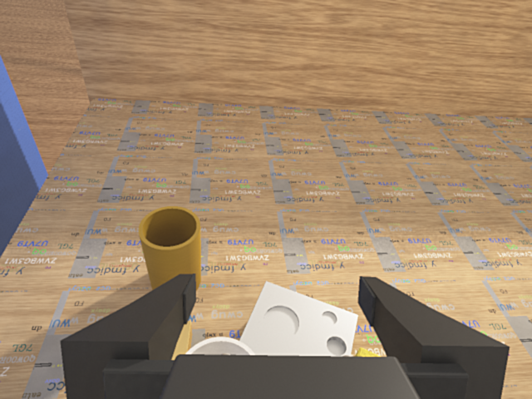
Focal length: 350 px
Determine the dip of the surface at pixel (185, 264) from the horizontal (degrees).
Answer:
89 degrees.
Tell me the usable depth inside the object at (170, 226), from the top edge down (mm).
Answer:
108 millimeters.
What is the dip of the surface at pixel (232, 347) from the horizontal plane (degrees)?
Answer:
88 degrees.
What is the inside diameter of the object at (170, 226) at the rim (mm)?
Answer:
66 millimeters.
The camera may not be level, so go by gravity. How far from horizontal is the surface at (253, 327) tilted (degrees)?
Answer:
0 degrees.
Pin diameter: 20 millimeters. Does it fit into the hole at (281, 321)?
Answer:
Yes.
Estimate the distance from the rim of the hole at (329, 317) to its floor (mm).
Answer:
3 millimeters.
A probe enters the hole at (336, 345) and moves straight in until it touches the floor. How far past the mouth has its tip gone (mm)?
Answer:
9 millimeters.
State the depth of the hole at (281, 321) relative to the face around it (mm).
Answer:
4 millimeters.
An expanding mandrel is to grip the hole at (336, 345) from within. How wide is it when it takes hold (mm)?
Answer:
23 millimeters.
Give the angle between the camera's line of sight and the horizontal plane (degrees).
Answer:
42 degrees.
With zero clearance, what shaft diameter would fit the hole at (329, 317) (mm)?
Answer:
18 millimeters.
